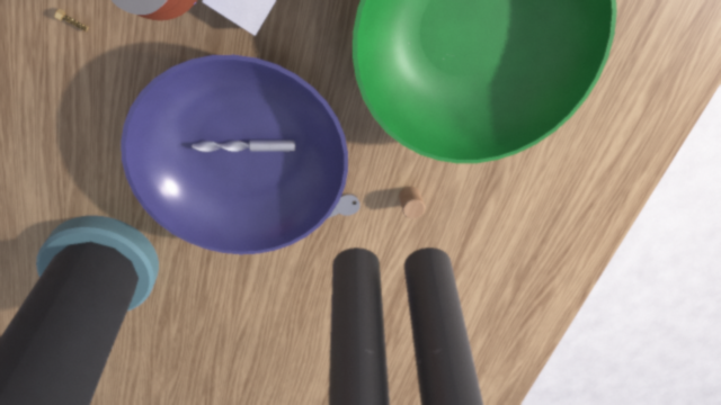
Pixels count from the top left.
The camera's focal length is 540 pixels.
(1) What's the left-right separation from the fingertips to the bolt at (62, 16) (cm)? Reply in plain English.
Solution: 19.3 centimeters left or so.
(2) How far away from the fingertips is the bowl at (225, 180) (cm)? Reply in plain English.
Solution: I estimate 32.0 centimeters.
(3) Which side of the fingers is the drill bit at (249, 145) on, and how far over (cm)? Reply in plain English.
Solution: 8.3 centimeters left or so.
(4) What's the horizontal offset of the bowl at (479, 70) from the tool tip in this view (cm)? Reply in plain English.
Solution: I'd say 8.5 centimeters right.
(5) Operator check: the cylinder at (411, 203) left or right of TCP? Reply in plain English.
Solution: It's right for the cylinder at (411, 203).
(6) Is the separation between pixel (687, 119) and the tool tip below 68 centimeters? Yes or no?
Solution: yes
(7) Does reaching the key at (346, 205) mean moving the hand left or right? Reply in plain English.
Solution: Left.
